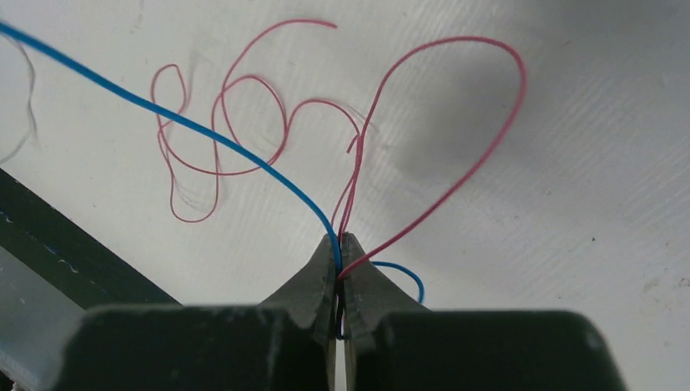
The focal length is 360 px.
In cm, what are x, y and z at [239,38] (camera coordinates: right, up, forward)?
(-5.5, 8.2, 18.7)

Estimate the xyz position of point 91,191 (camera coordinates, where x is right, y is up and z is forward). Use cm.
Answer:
(-21.3, 0.3, 29.8)

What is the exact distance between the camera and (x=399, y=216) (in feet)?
0.65

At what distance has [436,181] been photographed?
7.10 inches

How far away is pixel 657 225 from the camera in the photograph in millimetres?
151

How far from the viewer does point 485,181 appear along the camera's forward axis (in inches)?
6.73

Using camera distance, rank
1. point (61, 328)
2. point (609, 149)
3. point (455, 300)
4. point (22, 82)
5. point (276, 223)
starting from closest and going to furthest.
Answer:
point (609, 149), point (455, 300), point (276, 223), point (22, 82), point (61, 328)

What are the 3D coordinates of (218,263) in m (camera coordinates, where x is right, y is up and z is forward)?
(-0.097, -0.052, 0.275)

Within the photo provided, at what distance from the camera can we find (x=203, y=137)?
226 millimetres

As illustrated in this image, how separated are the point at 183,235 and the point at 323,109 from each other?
0.530 ft

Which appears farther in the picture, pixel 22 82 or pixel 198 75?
pixel 22 82

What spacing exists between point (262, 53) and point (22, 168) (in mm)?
290

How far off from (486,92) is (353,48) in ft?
0.21

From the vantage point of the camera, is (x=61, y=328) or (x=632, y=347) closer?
(x=632, y=347)

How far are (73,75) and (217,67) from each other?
0.415 feet

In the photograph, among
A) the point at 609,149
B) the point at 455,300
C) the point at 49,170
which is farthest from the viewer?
the point at 49,170

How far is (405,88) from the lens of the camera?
166mm

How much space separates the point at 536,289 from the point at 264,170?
0.16m

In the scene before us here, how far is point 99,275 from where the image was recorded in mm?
355

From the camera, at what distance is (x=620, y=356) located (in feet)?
0.60

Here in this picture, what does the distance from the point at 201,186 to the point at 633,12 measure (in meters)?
0.24

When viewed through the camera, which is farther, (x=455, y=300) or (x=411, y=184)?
(x=455, y=300)

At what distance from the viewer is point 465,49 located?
0.15m
